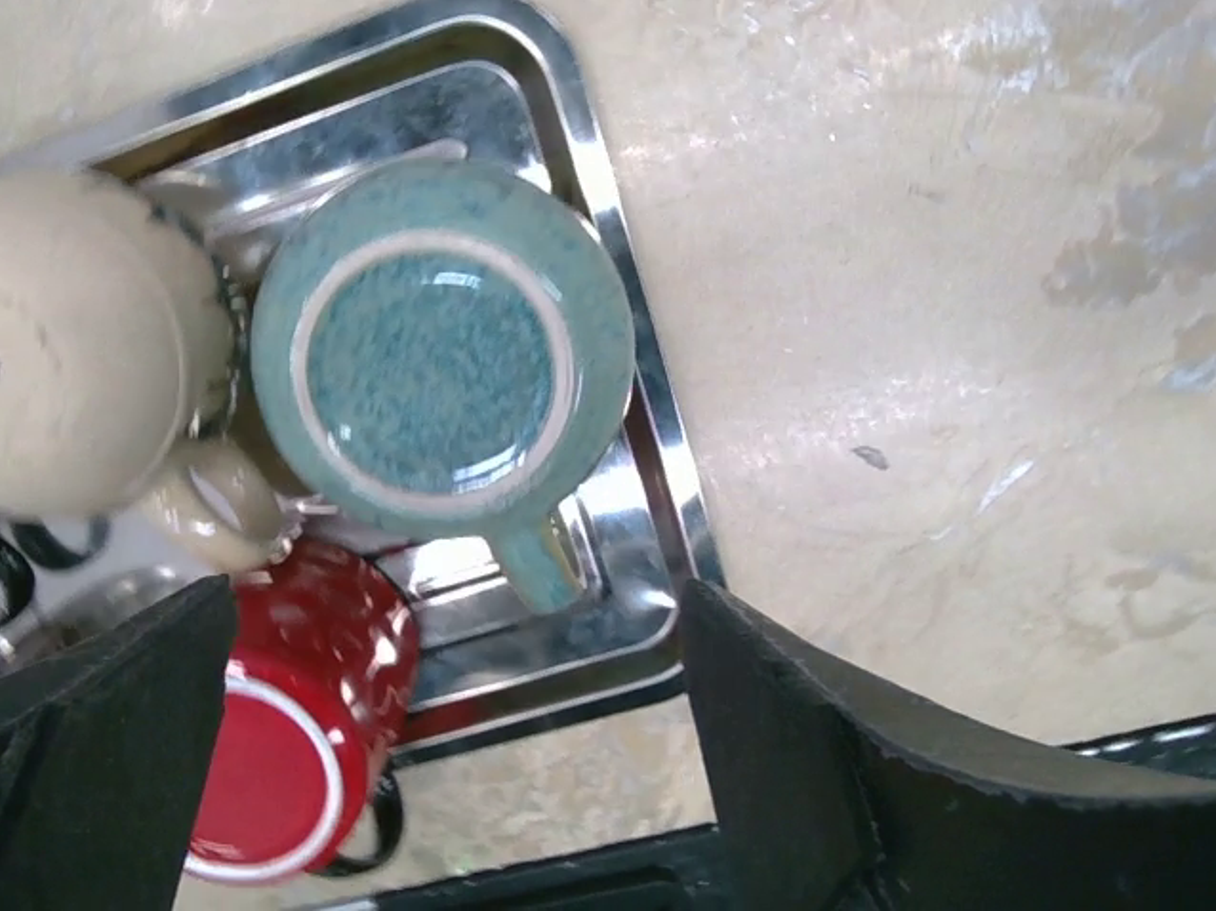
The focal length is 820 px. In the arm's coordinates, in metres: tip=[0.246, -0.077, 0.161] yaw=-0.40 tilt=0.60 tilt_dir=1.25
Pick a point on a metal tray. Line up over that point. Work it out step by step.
Metal tray: pixel (445, 80)
Spot straight below the gripper: (482, 491)
Gap right in the image ≈ -0.019 m
Gap up in the image ≈ 0.115 m
Image right, in the arm's axes = (cos(yaw), sin(yaw)) = (cos(-0.40), sin(-0.40)) = (0.921, -0.389)
Image up, in the arm's axes = (-sin(yaw), cos(yaw)) = (0.389, 0.921)
Move = gap right × image right + gap up × image up = -0.019 × (0.921, -0.389) + 0.115 × (0.389, 0.921) = (0.027, 0.113) m
Goal = tip + move = (0.246, -0.077) + (0.027, 0.113) = (0.273, 0.036) m
Distance to move = √(0.027² + 0.113²) = 0.116 m
Lined up before the move (within 0.02 m)? 0.116 ≥ 0.02, so no
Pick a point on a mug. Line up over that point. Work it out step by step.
Mug: pixel (52, 328)
Spot straight below the gripper: (482, 491)
Gap right in the image ≈ -0.107 m
Gap up in the image ≈ 0.042 m
Image right, in the arm's axes = (cos(yaw), sin(yaw)) = (cos(-0.40), sin(-0.40)) = (0.921, -0.389)
Image up, in the arm's axes = (-sin(yaw), cos(yaw)) = (0.389, 0.921)
Move = gap right × image right + gap up × image up = -0.107 × (0.921, -0.389) + 0.042 × (0.389, 0.921) = (-0.082, 0.080) m
Goal = tip + move = (0.246, -0.077) + (-0.082, 0.080) = (0.164, 0.003) m
Distance to move = √((-0.082)² + 0.080²) = 0.115 m
Lined up before the move (within 0.02 m)? 0.115 ≥ 0.02, so no
